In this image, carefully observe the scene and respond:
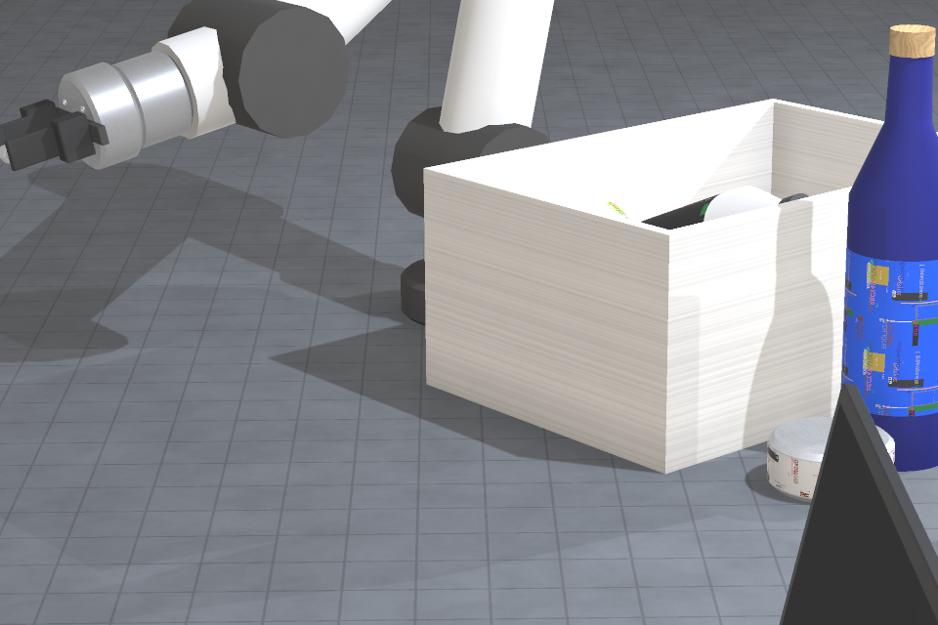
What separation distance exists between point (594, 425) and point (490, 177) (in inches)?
9.20

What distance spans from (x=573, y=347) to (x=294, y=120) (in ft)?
0.902

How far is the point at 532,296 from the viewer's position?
1733 mm

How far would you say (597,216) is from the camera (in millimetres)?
1663

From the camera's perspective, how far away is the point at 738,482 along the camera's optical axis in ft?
5.392

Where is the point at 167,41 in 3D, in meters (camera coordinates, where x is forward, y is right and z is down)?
(1.780, -0.222, -0.200)

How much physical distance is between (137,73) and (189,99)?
4.2 cm

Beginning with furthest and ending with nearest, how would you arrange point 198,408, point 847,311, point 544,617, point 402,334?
point 402,334
point 198,408
point 847,311
point 544,617

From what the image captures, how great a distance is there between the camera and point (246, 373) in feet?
6.166

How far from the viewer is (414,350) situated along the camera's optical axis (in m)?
1.934

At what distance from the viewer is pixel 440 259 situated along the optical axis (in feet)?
5.932

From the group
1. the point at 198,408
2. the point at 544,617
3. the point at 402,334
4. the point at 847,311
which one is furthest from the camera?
the point at 402,334

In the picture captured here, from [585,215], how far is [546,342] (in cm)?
10.9

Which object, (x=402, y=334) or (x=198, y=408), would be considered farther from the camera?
(x=402, y=334)

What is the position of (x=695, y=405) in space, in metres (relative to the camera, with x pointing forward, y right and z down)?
(1.665, 0.156, 0.064)

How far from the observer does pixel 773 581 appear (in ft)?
4.858

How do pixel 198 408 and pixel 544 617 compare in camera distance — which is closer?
pixel 544 617

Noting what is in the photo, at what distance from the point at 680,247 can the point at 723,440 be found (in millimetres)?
156

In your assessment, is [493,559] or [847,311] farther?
[847,311]

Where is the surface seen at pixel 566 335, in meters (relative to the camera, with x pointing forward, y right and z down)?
(1.713, 0.069, 0.016)

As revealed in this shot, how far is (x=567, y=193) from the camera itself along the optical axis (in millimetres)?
1891

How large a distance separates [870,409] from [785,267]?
0.118 m

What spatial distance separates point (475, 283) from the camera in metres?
1.781
